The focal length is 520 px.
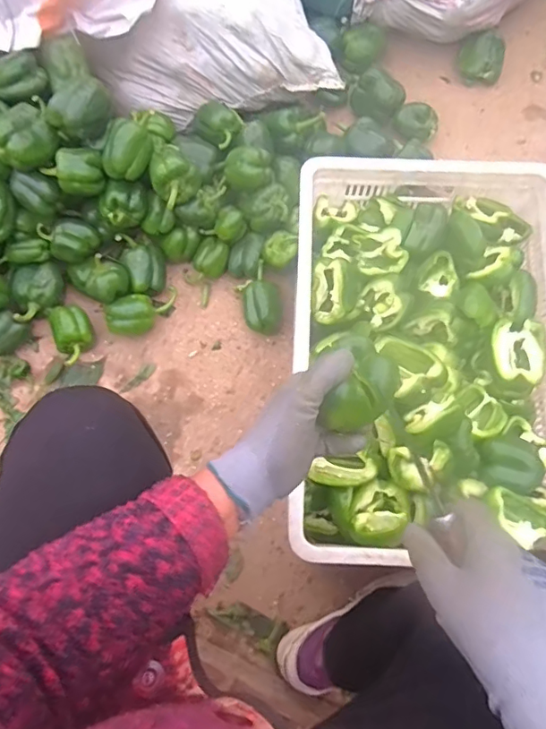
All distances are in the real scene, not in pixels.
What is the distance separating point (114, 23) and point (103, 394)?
2.182 ft

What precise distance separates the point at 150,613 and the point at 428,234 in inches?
22.88

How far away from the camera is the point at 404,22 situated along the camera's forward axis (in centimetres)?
105.7

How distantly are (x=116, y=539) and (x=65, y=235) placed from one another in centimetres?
66.4

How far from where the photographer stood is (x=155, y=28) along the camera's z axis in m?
0.872

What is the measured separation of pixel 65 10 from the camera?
0.805m

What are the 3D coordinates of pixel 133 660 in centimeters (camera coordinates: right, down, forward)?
(-9.7, 20.6, 36.4)

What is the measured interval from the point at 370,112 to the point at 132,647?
1011 mm

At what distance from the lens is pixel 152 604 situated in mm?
369

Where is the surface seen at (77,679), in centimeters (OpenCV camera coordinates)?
(-12.3, 19.8, 33.0)

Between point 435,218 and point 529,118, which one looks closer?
point 435,218

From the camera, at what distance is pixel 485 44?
1084mm

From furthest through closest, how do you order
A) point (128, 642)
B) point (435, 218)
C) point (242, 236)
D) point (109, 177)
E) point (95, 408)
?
point (242, 236)
point (109, 177)
point (435, 218)
point (95, 408)
point (128, 642)

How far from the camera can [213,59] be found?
2.974 feet

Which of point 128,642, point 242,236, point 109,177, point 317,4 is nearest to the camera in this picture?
point 128,642

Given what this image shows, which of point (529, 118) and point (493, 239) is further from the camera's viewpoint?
point (529, 118)

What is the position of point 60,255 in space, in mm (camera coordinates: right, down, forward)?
(-364, -186, 895)

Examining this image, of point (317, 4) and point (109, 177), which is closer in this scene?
point (109, 177)

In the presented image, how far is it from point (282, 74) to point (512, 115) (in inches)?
20.02

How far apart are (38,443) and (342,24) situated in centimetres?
105.8

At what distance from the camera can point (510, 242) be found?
762 mm

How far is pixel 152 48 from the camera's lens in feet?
2.918

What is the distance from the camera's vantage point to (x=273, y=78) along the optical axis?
93.3 centimetres
